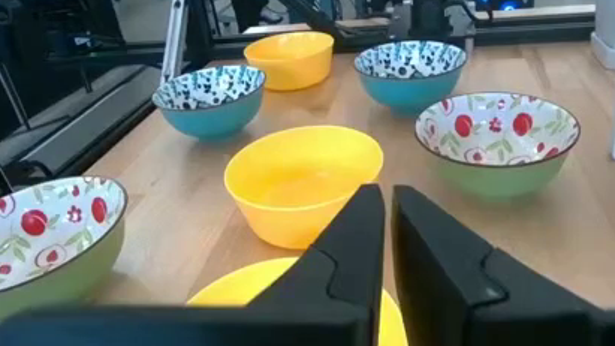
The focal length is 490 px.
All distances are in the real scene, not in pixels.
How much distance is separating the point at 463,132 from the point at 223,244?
0.240 meters

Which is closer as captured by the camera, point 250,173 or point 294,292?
point 294,292

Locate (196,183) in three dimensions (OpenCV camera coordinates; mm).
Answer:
(-114, 10, 518)

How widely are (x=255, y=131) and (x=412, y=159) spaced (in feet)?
0.681

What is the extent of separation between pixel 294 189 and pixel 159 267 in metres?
0.127

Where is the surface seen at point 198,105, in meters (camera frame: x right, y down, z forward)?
(-0.132, -0.083, 0.600)

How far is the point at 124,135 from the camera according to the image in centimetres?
66.6

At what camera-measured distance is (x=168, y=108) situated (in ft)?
1.775

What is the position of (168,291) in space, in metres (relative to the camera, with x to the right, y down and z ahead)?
(-0.104, 0.089, 0.382)

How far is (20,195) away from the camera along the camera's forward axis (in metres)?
0.372

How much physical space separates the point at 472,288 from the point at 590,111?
0.541 meters

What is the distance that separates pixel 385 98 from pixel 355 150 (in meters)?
0.162

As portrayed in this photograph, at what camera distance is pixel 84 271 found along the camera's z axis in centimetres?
31.7

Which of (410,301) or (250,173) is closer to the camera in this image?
(410,301)

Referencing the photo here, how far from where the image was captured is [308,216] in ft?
1.072

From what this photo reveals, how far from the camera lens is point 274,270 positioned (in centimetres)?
29.3

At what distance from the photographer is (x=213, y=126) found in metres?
0.551

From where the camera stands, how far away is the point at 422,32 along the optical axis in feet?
2.267

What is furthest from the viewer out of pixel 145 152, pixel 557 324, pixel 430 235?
pixel 145 152

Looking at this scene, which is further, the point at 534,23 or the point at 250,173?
the point at 534,23

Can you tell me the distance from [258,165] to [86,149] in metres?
0.315

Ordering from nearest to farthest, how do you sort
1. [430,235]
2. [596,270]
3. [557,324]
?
[557,324], [430,235], [596,270]

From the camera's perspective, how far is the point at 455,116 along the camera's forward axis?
0.449m
